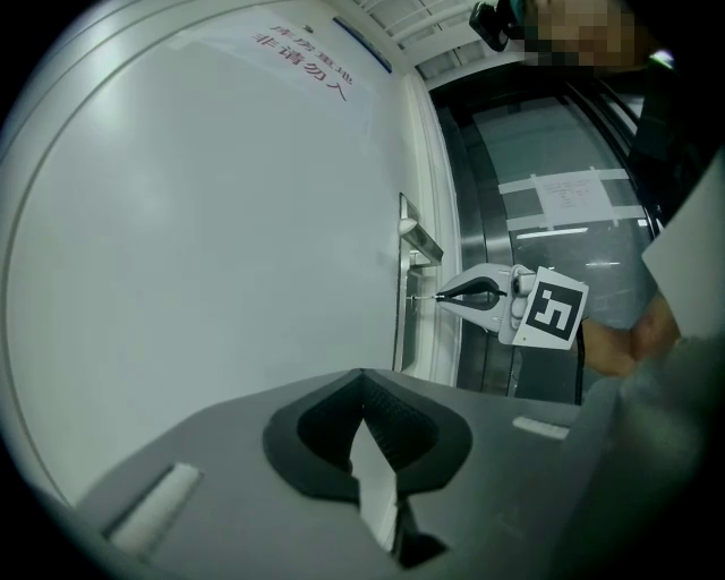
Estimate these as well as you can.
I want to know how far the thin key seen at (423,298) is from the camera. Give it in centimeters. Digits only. 31
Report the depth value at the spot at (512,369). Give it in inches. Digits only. 19
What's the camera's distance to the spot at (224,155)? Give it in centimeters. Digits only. 10
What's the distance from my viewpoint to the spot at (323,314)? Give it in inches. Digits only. 7
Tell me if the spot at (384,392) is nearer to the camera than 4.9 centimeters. No
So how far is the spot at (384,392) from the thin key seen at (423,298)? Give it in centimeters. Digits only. 25
